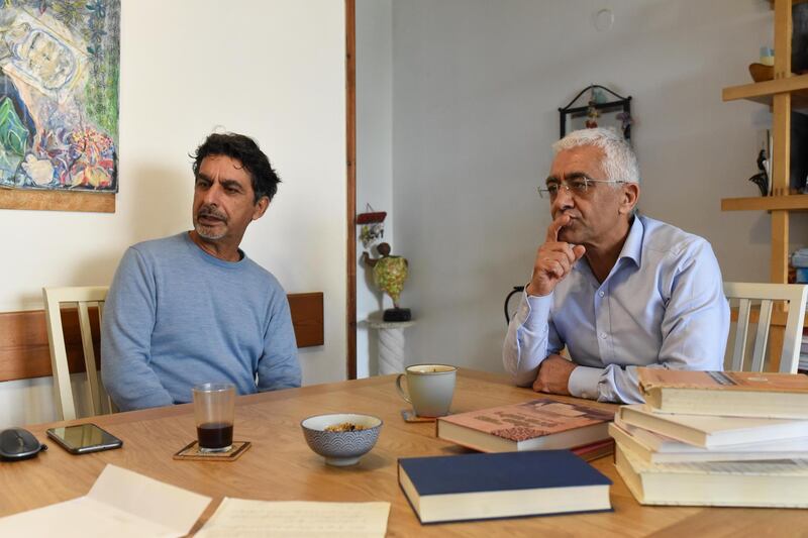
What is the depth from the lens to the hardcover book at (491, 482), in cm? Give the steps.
Opposite edges: (402, 491), (609, 478)
Actual span parallel to the image plane ≈ 23.7 cm
Span in the image = √((609 - 402)² + (491 - 478)²) = 207 px
Focal length ≈ 690 px
Distance from the camera = focal length × actual span / span in the image = 690 × 23.7 / 207 = 79.0 cm
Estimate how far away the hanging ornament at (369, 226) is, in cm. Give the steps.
Opposite edges: (367, 204), (367, 248)
Actual span parallel to the image plane ≈ 27.0 cm
Span in the image = 248 - 204 = 44 px
Distance from the camera = focal length × actual span / span in the image = 690 × 27.0 / 44 = 423.4 cm
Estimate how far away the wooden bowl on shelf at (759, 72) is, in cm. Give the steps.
Opposite edges: (749, 72), (773, 72)
Actual span parallel to the image plane ≈ 8.8 cm
Span in the image = 773 - 749 = 24 px
Distance from the camera = focal length × actual span / span in the image = 690 × 8.8 / 24 = 253.0 cm
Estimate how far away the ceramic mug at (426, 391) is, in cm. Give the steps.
Opposite edges: (396, 383), (456, 383)
Actual span parallel to the image plane ≈ 10.7 cm
Span in the image = 456 - 396 = 60 px
Distance from the camera = focal length × actual span / span in the image = 690 × 10.7 / 60 = 123.0 cm
